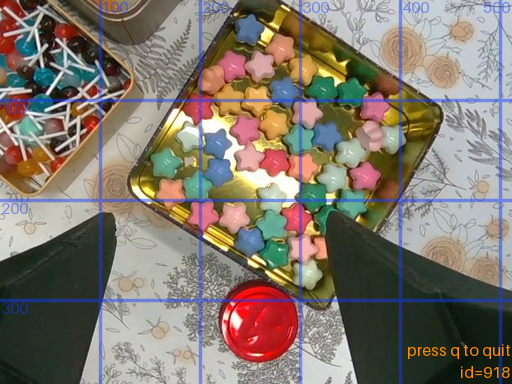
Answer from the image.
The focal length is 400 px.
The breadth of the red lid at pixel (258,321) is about 6.4 cm.
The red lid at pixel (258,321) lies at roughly 31.4 cm from the camera.
